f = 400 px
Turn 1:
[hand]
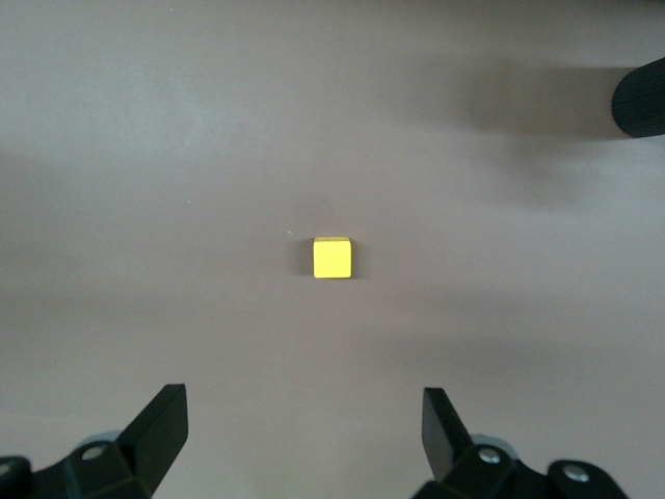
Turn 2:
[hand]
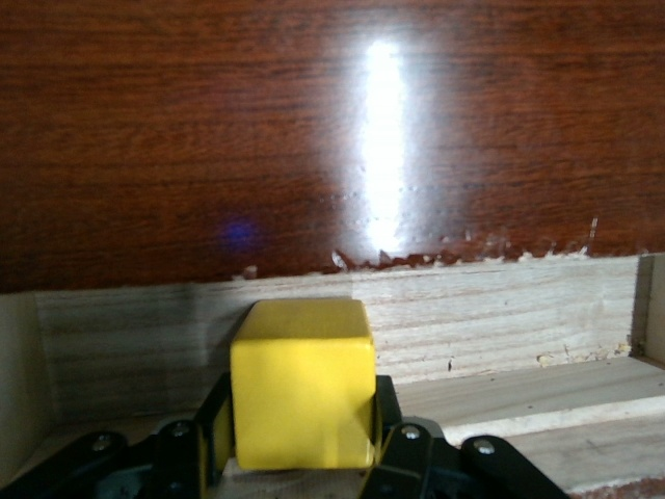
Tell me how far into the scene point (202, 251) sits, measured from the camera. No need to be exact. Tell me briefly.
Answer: Depth: 90 mm.
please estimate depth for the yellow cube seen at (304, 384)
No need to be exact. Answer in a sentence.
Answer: It's roughly 136 mm from the lens.
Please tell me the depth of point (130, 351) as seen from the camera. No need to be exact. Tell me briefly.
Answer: Maybe 179 mm.
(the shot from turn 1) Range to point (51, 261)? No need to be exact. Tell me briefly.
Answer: 586 mm from the camera.
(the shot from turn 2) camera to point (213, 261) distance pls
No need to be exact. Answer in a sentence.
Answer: It's about 91 mm away.
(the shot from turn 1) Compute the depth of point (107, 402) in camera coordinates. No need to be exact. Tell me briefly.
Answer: About 622 mm.
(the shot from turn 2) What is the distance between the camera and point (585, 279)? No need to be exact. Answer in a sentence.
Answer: The depth is 215 mm.
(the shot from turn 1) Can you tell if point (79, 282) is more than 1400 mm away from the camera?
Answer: no
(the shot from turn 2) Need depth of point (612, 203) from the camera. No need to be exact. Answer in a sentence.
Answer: That's 106 mm.
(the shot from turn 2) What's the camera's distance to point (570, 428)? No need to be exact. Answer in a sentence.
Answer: I'd estimate 176 mm.
